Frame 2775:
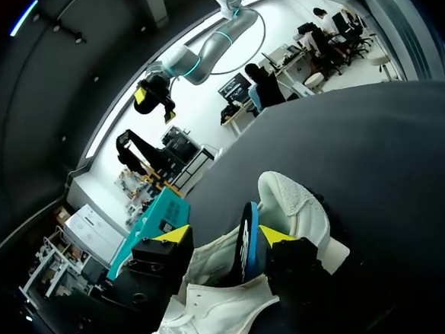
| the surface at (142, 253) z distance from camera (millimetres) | 71 |
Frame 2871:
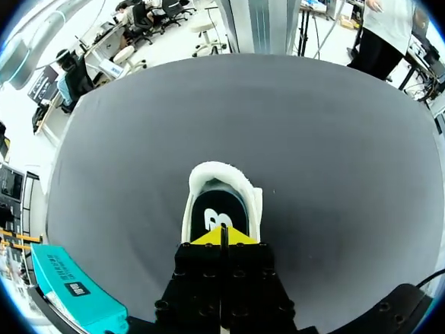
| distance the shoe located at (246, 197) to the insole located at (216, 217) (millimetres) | 35 |
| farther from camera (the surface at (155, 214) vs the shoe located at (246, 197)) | surface at (155, 214) |
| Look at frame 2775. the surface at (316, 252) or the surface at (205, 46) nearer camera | surface at (316, 252) |
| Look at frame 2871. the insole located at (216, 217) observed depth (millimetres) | 151 |
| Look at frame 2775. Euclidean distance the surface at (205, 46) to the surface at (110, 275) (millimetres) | 932 |
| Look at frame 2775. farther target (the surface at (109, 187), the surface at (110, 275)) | surface at (109, 187) |
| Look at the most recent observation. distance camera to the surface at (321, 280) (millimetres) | 167 |
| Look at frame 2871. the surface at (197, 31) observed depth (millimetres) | 1251 |
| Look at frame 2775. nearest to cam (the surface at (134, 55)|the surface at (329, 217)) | surface at (329, 217) |
